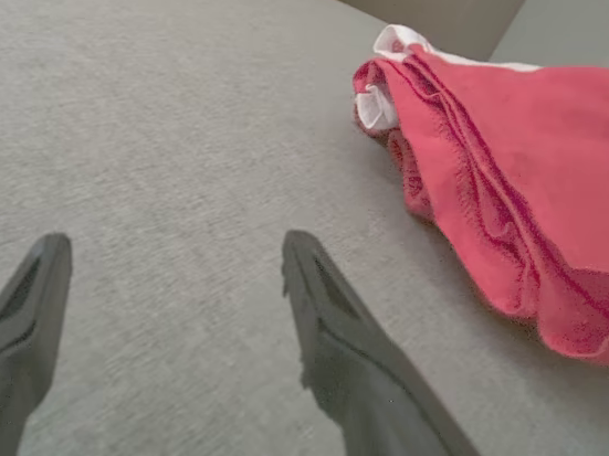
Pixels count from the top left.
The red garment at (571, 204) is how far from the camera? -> I'd estimate 22.0 centimetres.
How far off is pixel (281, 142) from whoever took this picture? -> 23.5 centimetres.
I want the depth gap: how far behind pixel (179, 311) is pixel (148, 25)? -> Just about 13.5 centimetres.
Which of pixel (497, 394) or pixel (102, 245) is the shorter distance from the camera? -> Pixel (102, 245) is closer to the camera.
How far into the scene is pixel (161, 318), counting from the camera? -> Estimated at 14.0 centimetres.
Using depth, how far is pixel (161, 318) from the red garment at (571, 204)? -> They're about 15.7 centimetres apart.
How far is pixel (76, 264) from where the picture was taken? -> I'd say 13.8 centimetres.
